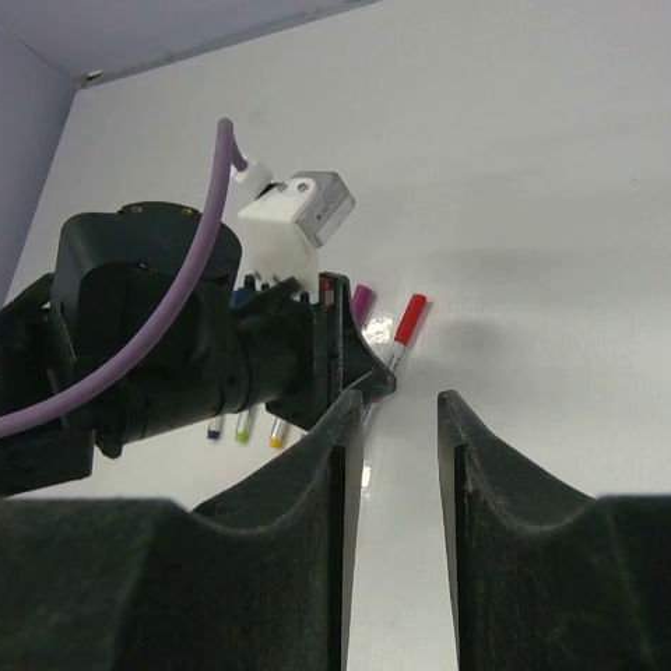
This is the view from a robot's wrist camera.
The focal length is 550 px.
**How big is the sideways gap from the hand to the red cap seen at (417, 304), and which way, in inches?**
right 0.5

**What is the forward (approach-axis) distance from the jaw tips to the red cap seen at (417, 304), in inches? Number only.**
8.5

